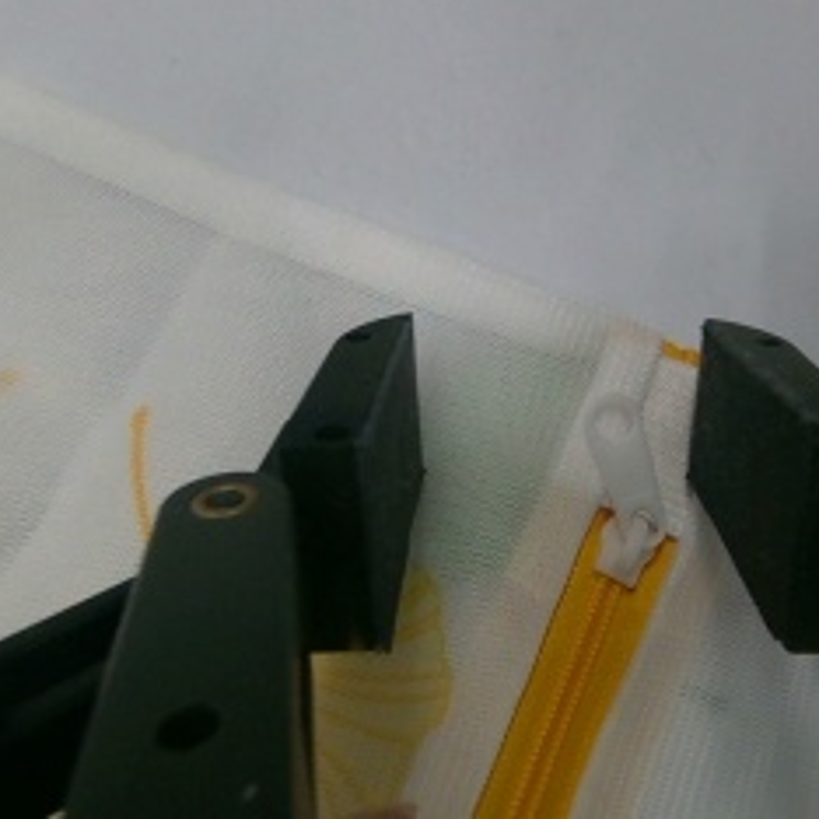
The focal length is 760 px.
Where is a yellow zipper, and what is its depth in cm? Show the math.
Pixel: (603, 614)
Opposite edges: (535, 659), (617, 692)
Apparent span = √((617 − 535)² + (692 − 659)²) = 88 px
Physical span ≈ 1.2 cm
Depth = focal length × physical span / apparent span = 760 × 1.2 / 88 = 10.4 cm
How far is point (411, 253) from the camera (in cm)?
12.4
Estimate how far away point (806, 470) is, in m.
0.073
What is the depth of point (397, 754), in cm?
9.5
